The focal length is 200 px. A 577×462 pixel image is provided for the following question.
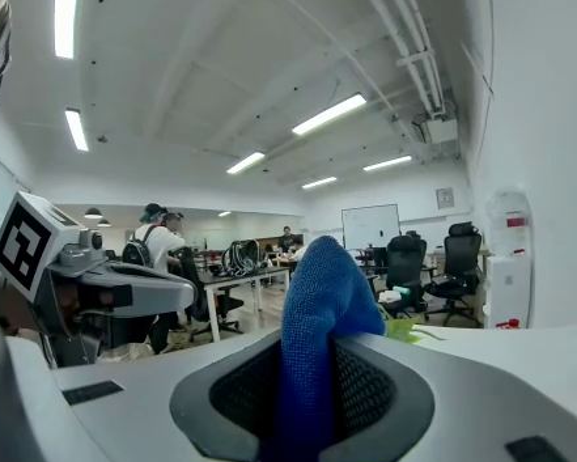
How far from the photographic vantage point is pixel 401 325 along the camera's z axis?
0.967 feet

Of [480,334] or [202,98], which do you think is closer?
[480,334]

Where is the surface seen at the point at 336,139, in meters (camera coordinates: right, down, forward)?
(1.117, -2.186, 4.354)

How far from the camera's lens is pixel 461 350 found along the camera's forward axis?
0.368 m

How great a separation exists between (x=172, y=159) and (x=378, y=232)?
5.401 metres

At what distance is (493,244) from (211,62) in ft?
12.823

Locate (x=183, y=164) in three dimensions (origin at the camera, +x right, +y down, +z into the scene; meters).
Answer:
(-2.856, -1.779, 4.986)

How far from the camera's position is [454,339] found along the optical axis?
423mm

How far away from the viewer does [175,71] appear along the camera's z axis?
2370 mm

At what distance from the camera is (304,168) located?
5583mm

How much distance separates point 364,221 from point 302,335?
4213 mm

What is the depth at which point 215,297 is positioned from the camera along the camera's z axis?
2.151 meters

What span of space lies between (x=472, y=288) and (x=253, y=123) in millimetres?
4638

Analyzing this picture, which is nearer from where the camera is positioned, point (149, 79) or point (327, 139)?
point (149, 79)

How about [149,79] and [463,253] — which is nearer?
[463,253]

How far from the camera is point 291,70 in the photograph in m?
2.517

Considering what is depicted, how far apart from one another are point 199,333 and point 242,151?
4.355 m

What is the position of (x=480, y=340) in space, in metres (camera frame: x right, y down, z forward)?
(0.537, 0.322, 0.370)

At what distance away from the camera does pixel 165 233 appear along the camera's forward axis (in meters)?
1.836

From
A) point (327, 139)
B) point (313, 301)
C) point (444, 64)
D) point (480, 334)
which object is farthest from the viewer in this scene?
point (327, 139)

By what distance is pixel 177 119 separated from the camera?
3595 millimetres

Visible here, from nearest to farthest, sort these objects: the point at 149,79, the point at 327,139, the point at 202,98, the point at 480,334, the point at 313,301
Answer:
the point at 313,301 < the point at 480,334 < the point at 149,79 < the point at 202,98 < the point at 327,139

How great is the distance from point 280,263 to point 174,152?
13.218ft
